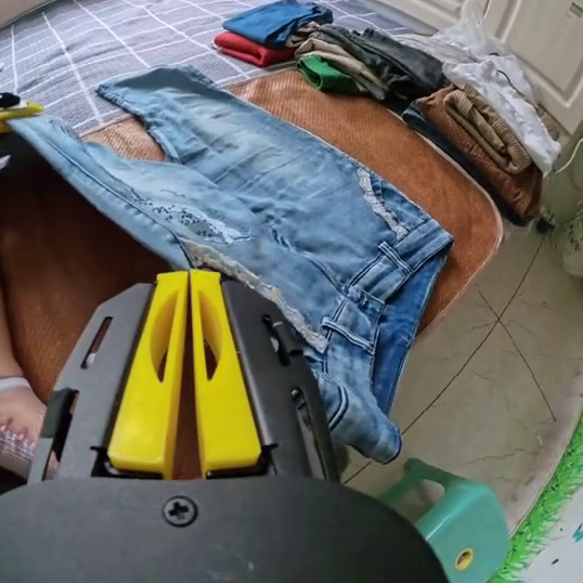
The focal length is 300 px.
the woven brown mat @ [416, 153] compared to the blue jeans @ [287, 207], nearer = the blue jeans
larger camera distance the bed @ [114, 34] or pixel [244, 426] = the bed @ [114, 34]
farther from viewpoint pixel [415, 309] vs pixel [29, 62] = pixel [29, 62]
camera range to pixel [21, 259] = 31.0 cm
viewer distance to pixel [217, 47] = 63.7 cm
